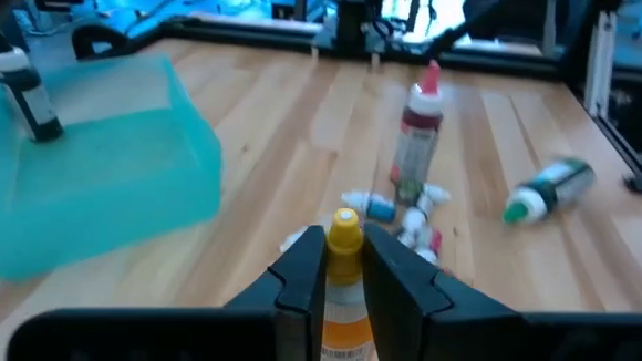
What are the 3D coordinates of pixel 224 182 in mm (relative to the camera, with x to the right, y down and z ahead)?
(-96, 2, 352)

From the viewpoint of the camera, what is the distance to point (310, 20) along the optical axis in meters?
1.934

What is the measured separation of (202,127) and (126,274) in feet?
0.448

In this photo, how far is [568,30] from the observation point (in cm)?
57.4

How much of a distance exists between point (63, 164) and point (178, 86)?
0.142 m

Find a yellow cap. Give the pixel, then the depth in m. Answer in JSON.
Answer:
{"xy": [343, 277], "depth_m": 0.101}

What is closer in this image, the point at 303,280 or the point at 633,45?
the point at 303,280

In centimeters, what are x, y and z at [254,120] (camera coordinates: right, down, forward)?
(-8.4, -7.6, 45.0)

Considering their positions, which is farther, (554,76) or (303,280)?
(554,76)

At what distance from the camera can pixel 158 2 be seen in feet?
12.553

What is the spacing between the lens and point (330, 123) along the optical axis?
0.452 m

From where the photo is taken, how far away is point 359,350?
115 millimetres

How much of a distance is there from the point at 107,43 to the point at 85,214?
0.477m

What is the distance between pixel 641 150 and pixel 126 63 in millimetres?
809

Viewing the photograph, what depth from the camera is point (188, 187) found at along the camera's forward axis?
27.8cm

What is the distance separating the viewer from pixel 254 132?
0.428 meters

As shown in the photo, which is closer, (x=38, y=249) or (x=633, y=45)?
(x=38, y=249)

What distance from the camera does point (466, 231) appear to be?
1.025ft
